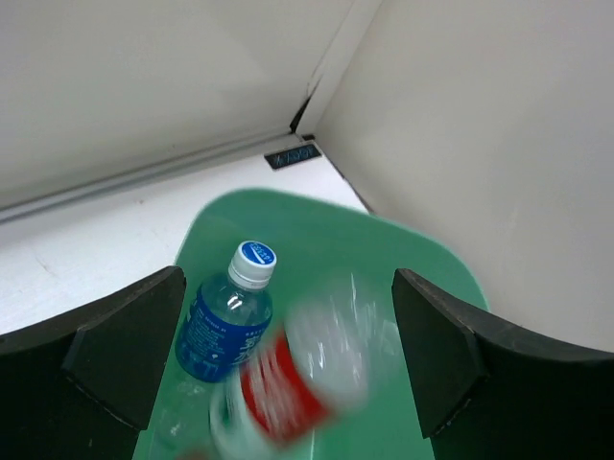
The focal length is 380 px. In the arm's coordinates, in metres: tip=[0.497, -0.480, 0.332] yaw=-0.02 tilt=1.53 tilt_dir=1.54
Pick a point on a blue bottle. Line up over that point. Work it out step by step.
Blue bottle: pixel (223, 321)
Going straight down, the gripper lands at: (177, 416)
Gap right in the picture ~ -0.002 m
Gap up in the picture ~ 0.027 m
Picture right, in the arm's axes = (cos(yaw), sin(yaw)) = (cos(-0.02), sin(-0.02)) = (1.000, -0.020)
Picture up, in the arm's axes = (-sin(yaw), cos(yaw)) = (0.020, 1.000)
Move = gap right * picture right + gap up * picture up = -0.002 * (1.000, -0.020) + 0.027 * (0.020, 1.000) = (-0.001, 0.027) m
Target = tip + move = (0.497, -0.480) + (-0.001, 0.027) = (0.496, -0.453) m
Length of the move = sqrt((-0.001)**2 + 0.027**2) = 0.027 m
Already lined up (within 0.02 m)? 0.027 >= 0.02, so no
